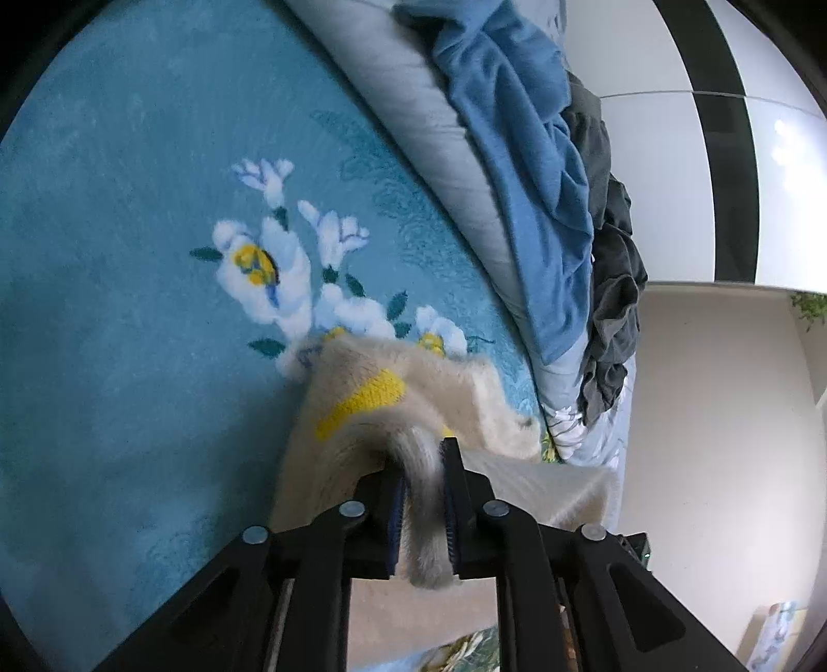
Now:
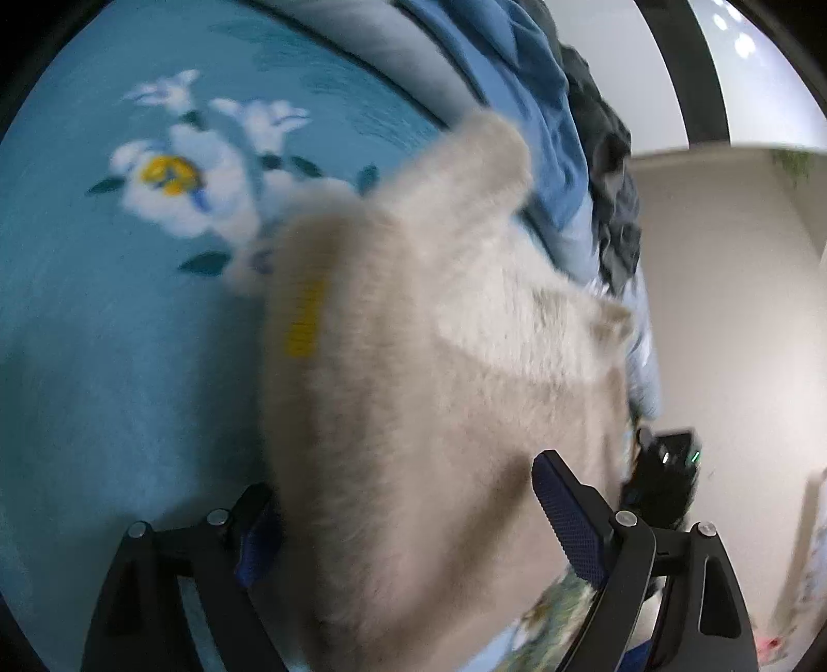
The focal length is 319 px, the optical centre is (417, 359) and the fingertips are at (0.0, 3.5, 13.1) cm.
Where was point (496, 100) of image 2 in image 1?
[524, 247]
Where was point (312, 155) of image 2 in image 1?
[361, 276]
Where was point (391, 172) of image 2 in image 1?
[417, 300]
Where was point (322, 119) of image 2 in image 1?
[378, 242]
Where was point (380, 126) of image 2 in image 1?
[421, 255]
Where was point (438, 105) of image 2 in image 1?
[475, 241]
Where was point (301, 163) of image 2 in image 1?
[351, 281]
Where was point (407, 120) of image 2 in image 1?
[445, 250]
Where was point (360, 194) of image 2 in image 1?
[388, 317]
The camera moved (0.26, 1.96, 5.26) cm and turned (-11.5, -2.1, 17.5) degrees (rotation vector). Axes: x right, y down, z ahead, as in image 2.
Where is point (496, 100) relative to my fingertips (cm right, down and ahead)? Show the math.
In image 1: (524, 247)
Lens distortion: too large to triangulate
Depth ≈ 18.1 cm
Right of the camera ≈ 6.1 cm
Down from the camera ≈ -20.2 cm
Offset = (right, down, depth) − fingertips = (6.1, -20.2, 18.1) − (0.0, 3.5, 13.1) = (6.1, -23.7, 5.0) cm
If I closed now, would that point be between the fingertips? no
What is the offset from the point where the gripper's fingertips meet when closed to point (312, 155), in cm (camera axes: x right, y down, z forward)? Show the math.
In image 1: (361, 276)
Lens distortion: too large to triangulate
Depth ≈ 11.5 cm
Right of the camera ≈ -4.7 cm
Down from the camera ≈ -9.1 cm
Offset = (right, down, depth) − fingertips = (-4.7, -9.1, 11.5) − (0.0, 3.5, 13.1) = (-4.7, -12.6, -1.6) cm
If I closed now, would that point be between the fingertips? no
